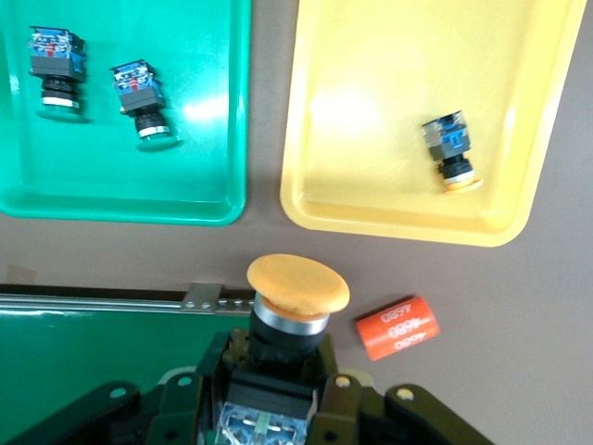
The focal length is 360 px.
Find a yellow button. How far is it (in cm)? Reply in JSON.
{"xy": [299, 285], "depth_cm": 14.2}
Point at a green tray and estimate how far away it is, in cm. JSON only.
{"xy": [65, 171], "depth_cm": 36.9}
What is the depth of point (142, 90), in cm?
33.1
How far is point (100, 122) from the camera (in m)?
0.362
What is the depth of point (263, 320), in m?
0.136
